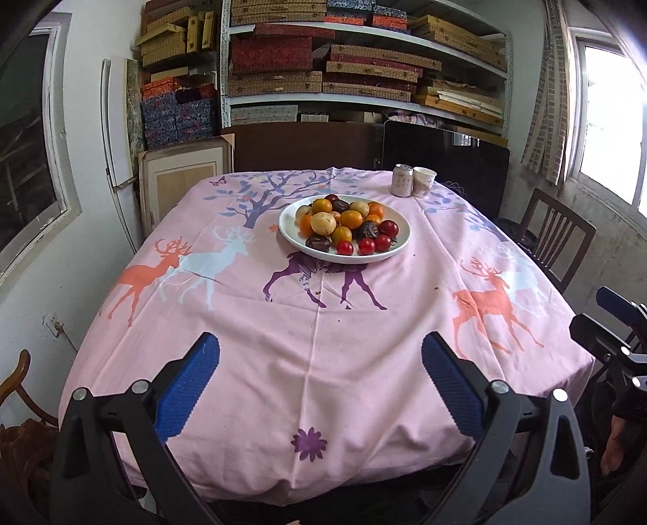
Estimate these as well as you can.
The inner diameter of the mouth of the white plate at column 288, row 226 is 24.4 cm.
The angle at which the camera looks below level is 35°.
